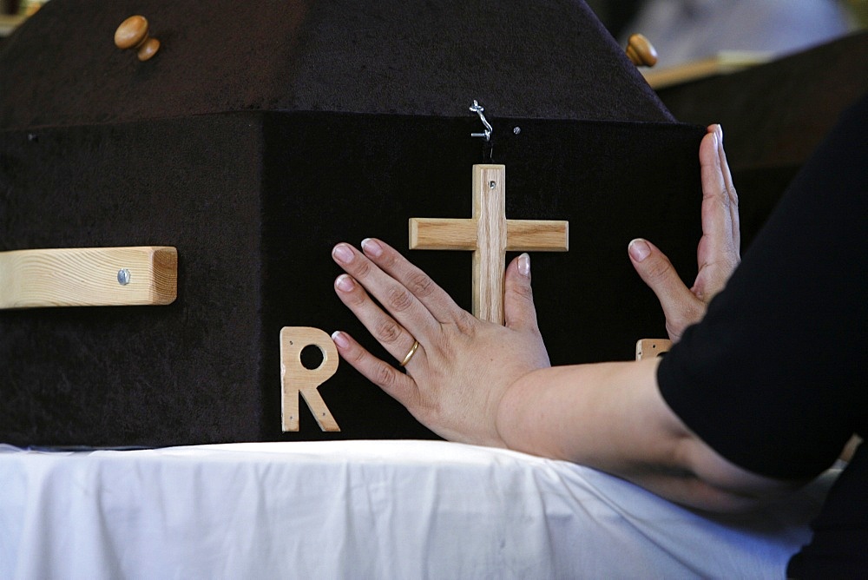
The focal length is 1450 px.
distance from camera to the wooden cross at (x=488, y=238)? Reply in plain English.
Approximately 1156 millimeters.
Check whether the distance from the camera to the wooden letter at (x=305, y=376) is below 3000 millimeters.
yes
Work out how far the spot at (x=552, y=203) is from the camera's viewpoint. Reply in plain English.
That's 1180 millimeters.
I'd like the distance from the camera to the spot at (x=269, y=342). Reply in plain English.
The depth is 1137 millimeters.
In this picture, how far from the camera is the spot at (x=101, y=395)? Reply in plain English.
About 1192 millimeters.
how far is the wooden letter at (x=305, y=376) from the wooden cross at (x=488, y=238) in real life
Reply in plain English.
approx 181 millimeters
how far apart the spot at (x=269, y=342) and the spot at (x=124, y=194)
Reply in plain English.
About 175 millimeters, straight-line.
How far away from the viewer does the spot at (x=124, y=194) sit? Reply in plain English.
Estimated at 1177 millimeters.
